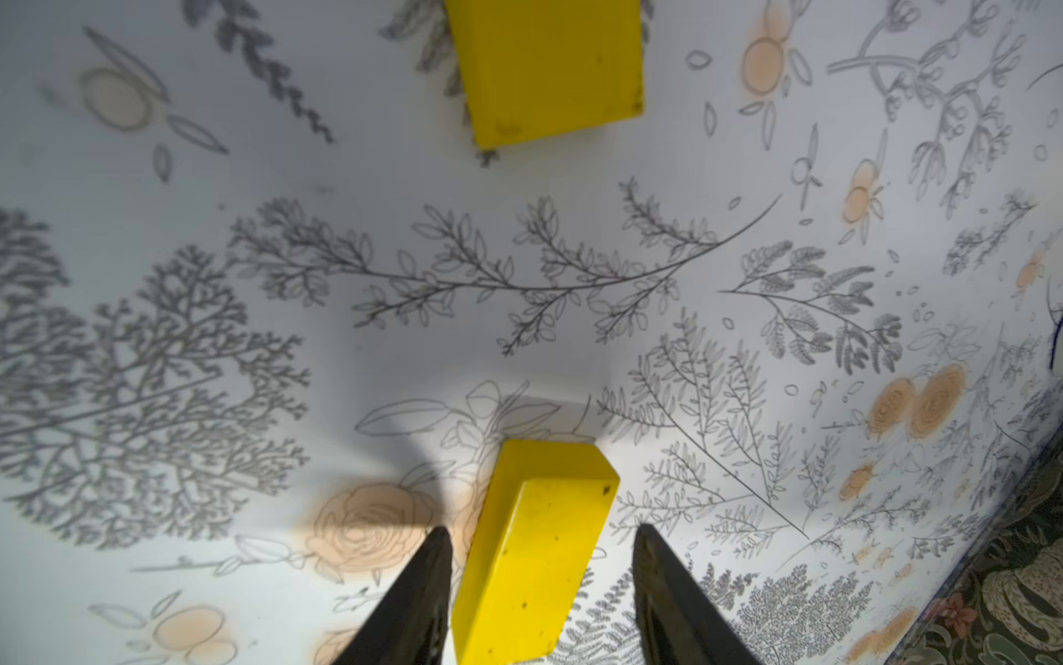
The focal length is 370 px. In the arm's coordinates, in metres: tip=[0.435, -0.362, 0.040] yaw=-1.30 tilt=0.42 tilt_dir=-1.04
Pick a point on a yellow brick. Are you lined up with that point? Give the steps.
Yellow brick: pixel (535, 552)
Where the gripper would land: (537, 541)
Offset right in the image ~ -0.002 m
Offset up in the image ~ 0.001 m
Image right, in the arm's axes = (cos(yaw), sin(yaw)) = (cos(-1.30), sin(-1.30)) = (0.267, -0.964)
Image up, in the arm's axes = (-sin(yaw), cos(yaw)) = (0.964, 0.267)
Move = offset right * image right + offset up * image up = -0.002 * (0.267, -0.964) + 0.001 * (0.964, 0.267) = (0.000, 0.002) m
Target = tip + move = (0.435, -0.362) + (0.000, 0.002) = (0.435, -0.360) m
Length of the move = sqrt(0.000**2 + 0.002**2) = 0.002 m
Lined up (within 0.02 m)? 0.002 < 0.02, so yes
